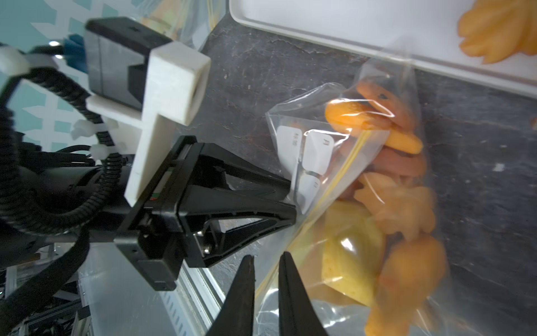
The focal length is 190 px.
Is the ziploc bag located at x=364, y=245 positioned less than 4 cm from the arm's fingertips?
No.
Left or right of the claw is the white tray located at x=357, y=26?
That's right.
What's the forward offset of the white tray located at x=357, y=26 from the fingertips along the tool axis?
0.118 m from the fingertips.
